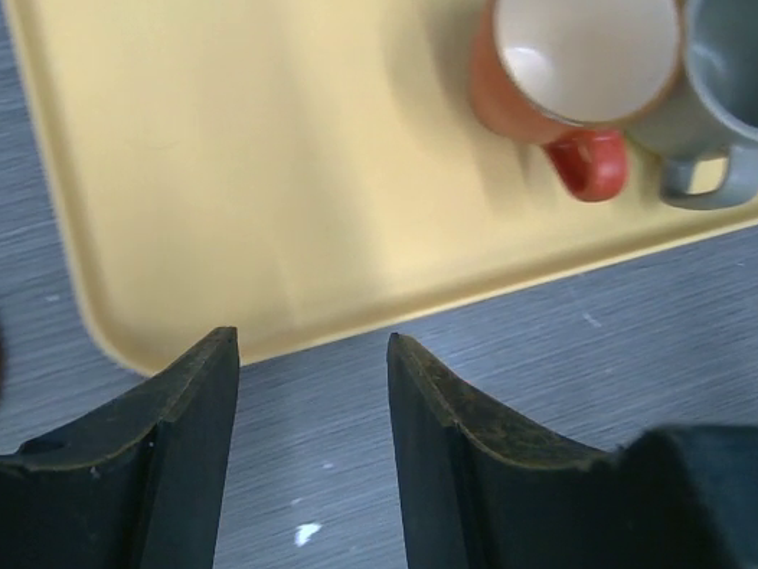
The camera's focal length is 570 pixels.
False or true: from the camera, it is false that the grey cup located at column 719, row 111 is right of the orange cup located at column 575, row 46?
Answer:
false
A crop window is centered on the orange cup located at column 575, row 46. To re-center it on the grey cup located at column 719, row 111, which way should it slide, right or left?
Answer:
right
